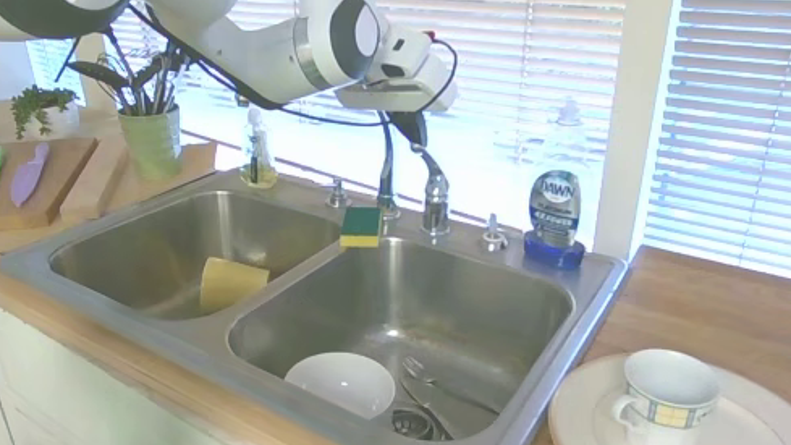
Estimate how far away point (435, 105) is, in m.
0.858
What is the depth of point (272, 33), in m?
0.753
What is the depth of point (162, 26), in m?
0.628
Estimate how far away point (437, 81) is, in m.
0.829
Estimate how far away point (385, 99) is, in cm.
90.7
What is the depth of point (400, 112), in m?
0.929
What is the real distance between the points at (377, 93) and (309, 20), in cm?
20.3
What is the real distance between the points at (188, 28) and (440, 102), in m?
0.359
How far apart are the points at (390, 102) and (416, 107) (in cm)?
4.3
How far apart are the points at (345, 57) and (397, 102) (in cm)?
19.6
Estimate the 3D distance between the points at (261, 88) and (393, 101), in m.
0.214
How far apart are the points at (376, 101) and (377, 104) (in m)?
0.007
